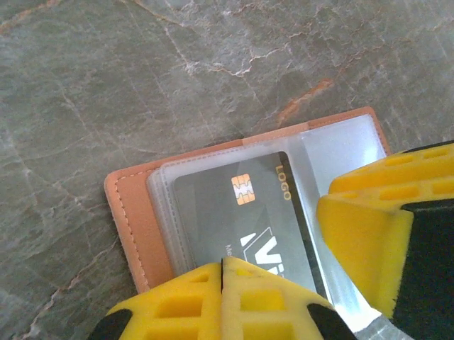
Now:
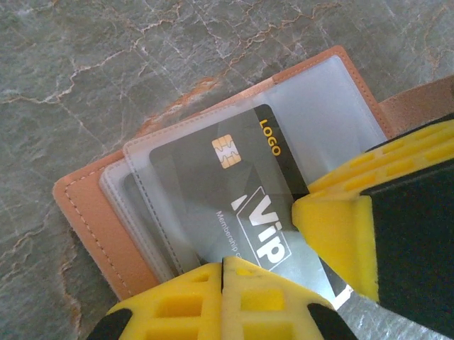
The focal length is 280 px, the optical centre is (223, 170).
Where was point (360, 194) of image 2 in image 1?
moved
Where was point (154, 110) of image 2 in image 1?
[295, 94]
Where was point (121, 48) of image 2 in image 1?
[277, 47]
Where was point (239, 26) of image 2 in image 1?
[345, 45]
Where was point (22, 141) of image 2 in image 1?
[223, 98]
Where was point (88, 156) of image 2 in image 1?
[258, 117]
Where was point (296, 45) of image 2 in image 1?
[380, 66]
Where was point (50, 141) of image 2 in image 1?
[238, 102]
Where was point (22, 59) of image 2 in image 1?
[224, 43]
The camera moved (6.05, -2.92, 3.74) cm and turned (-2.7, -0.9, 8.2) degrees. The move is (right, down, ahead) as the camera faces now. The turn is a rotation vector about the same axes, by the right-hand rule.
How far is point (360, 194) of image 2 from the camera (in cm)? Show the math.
Match in image 1: it moved, so can't triangulate
Depth by eye ≈ 7.8 cm
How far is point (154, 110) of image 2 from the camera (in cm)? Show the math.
Match in image 1: (295, 94)
Lens distortion: small
With the camera's turn undone = (295, 94) rotated by (2.7, 0.9, -8.2) degrees = (288, 69)
Disparity in x = 288 - 154 = 134 px
Pixels from centre = 288 - 223 = 65 px
Depth = (focal length × move right - pixels from centre × move ahead) / disparity = (280 × 6.05 - 65 × 3.74) / 134 = (1694 - 243.1) / 134 = 1450.9 / 134 = 10.8 cm
